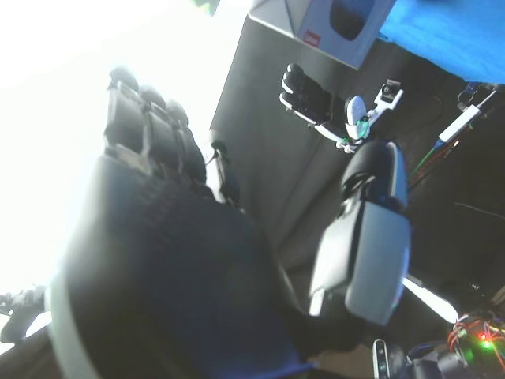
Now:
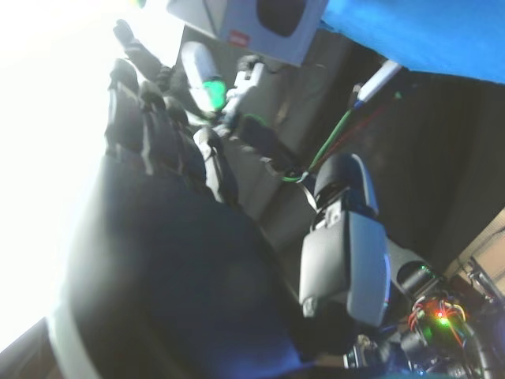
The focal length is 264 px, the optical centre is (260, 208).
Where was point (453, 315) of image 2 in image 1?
[499, 340]
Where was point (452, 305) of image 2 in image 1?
[499, 330]
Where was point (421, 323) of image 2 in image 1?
[462, 343]
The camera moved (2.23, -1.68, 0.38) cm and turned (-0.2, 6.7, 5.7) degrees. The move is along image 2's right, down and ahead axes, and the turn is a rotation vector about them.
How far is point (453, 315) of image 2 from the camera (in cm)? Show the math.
In image 1: (499, 340)
Lens distortion: too large to triangulate
Estimated depth: about 53.8 cm
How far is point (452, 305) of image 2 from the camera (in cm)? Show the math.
In image 1: (499, 330)
Lens distortion: too large to triangulate
Estimated depth: about 54.7 cm
